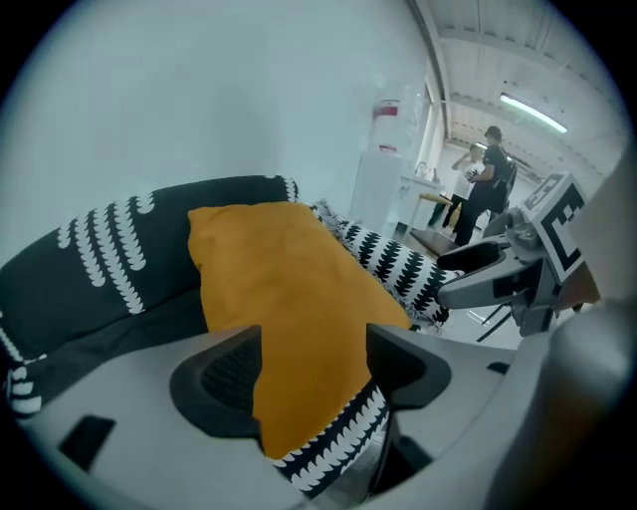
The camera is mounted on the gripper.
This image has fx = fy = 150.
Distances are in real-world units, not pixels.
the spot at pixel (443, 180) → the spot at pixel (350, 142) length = 205 inches
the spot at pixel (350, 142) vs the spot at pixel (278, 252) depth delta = 19 inches
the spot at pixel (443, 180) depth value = 150 inches
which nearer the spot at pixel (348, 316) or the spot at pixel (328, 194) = The spot at pixel (348, 316)
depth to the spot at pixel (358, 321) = 10 inches
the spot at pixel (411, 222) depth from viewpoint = 38 inches
